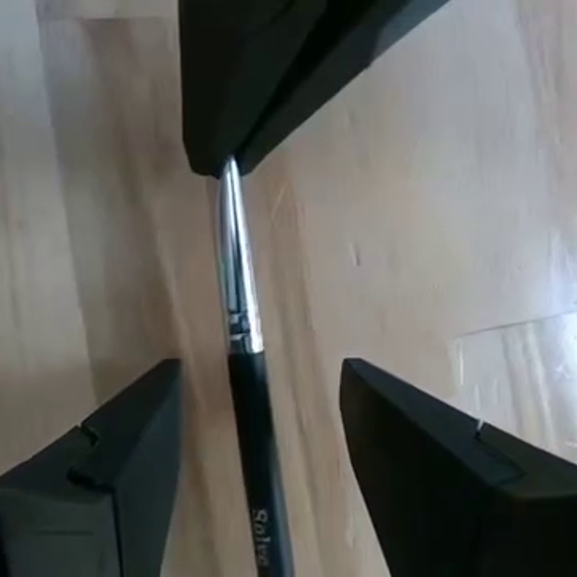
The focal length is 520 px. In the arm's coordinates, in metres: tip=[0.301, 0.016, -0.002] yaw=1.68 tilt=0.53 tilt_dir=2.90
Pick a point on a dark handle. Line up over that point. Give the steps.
Dark handle: pixel (250, 465)
Spot straight below the gripper: (271, 375)
Error right in the image ≈ -0.004 m
Error up in the image ≈ -0.018 m
Image right, in the arm's axes = (cos(yaw), sin(yaw)) = (cos(1.68), sin(1.68)) = (-0.109, 0.994)
Image up, in the arm's axes = (-sin(yaw), cos(yaw)) = (-0.994, -0.109)
Move = error right × image right + error up × image up = -0.004 × (-0.109, 0.994) + (-0.018) × (-0.994, -0.109) = (0.018, -0.002) m
New position = tip + move = (0.301, 0.016) + (0.018, -0.002) = (0.319, 0.014) m
Distance to move = √(0.018² + (-0.002)²) = 0.018 m
Lined up before the move (within 0.02 m)? 0.018 < 0.02, so yes
